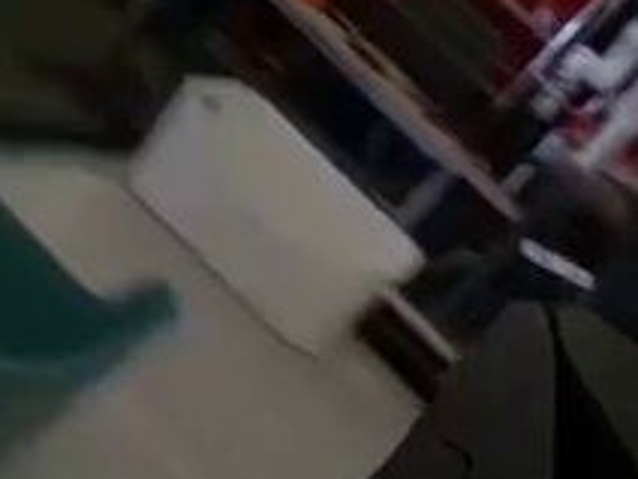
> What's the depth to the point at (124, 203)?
It's about 685 millimetres away.
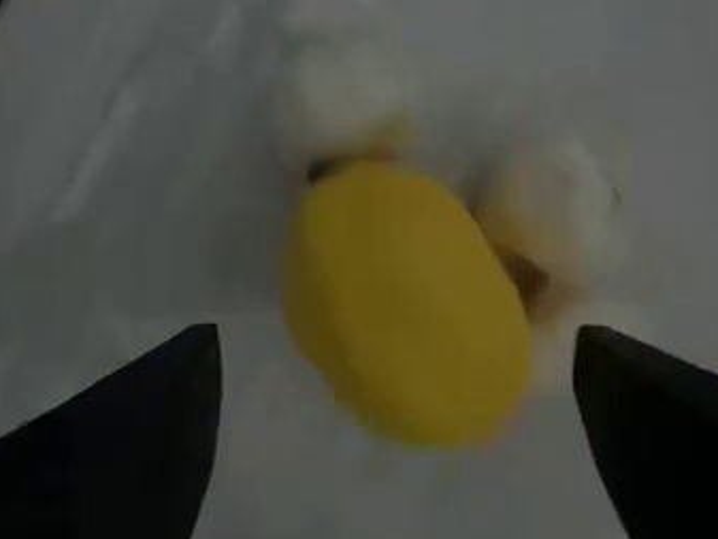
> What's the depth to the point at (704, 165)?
It's about 174 millimetres away.
